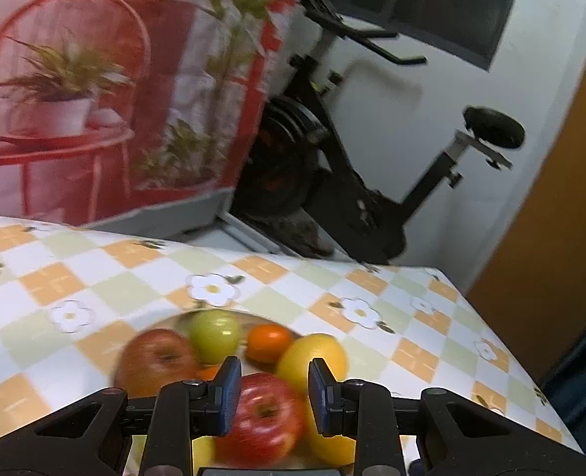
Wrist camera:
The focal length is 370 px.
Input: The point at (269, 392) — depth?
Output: Approx. 21.9 centimetres.
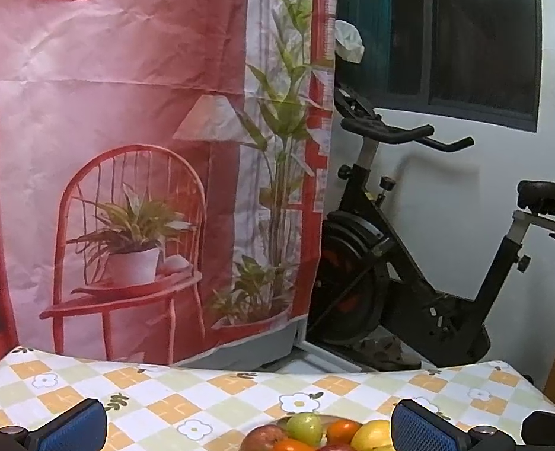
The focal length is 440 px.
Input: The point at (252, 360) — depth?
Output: Approx. 142.9 centimetres.
